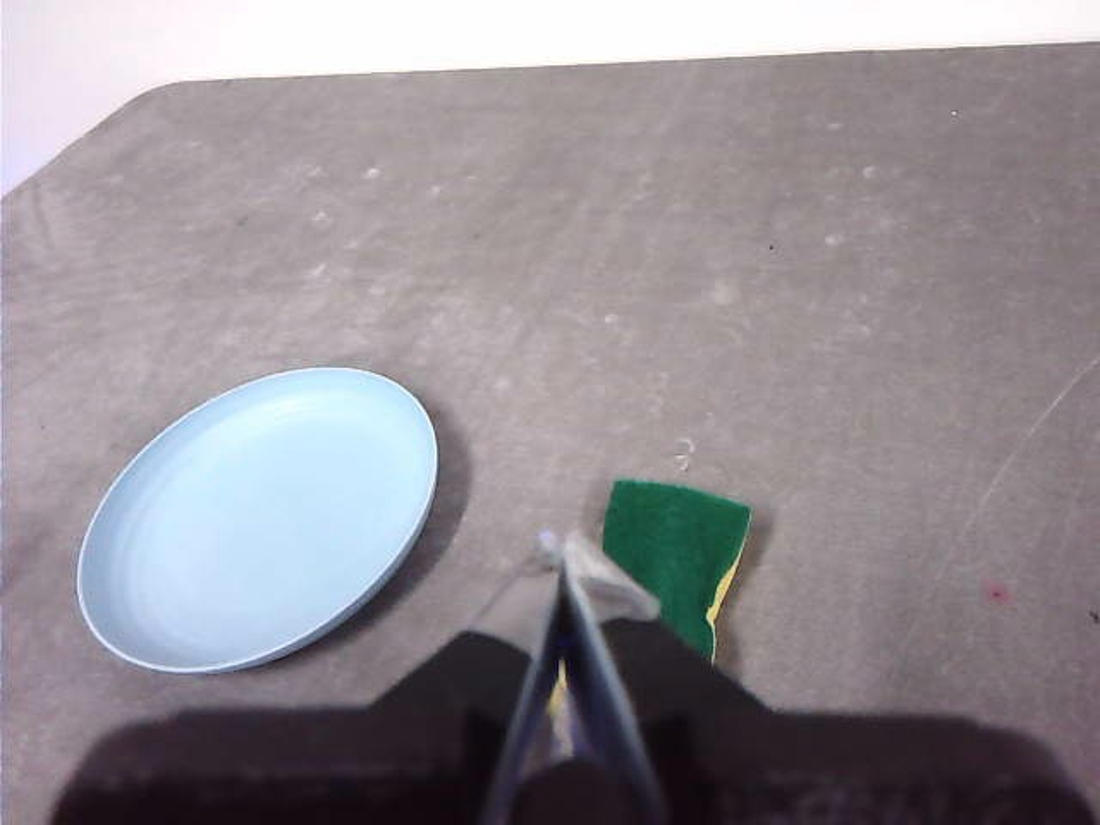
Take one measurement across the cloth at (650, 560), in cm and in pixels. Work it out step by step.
Actual span ≈ 6.2 cm
Endpoints: (600, 547), (733, 583)
Span in the image = √((733 − 600)² + (583 − 547)²) = 138 px
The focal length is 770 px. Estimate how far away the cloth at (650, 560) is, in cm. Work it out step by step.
Depth = focal length × actual span / span in the image = 770 × 6.2 / 138 = 34.6 cm
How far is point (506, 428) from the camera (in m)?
0.464
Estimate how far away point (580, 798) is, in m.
0.092
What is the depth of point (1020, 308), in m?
0.453
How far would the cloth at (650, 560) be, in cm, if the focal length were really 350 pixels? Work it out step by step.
Depth = focal length × actual span / span in the image = 350 × 6.2 / 138 = 15.7 cm
